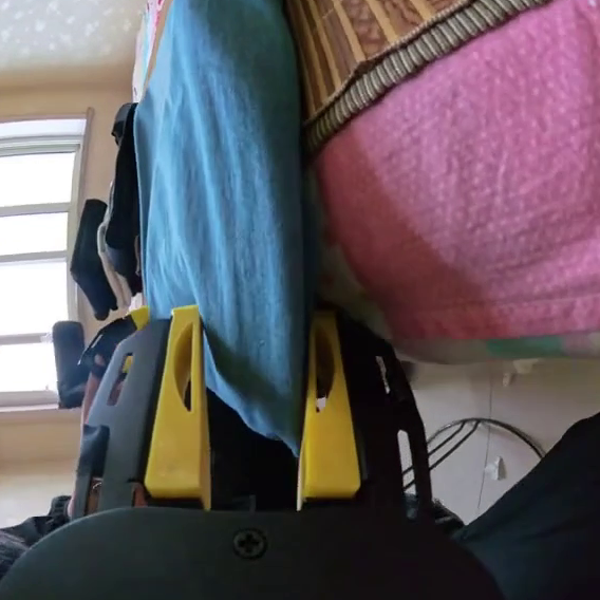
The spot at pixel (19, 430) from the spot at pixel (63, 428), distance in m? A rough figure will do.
Around 0.3 metres
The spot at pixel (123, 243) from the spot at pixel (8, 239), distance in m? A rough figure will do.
Around 1.6 metres
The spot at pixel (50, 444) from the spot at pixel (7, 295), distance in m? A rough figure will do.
Around 0.9 metres
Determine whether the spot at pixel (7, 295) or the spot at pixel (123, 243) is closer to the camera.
The spot at pixel (123, 243)
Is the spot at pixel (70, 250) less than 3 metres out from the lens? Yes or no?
Yes
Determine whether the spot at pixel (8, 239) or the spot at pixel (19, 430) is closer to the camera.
The spot at pixel (19, 430)
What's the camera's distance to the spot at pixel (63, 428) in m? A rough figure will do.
Around 1.2 metres
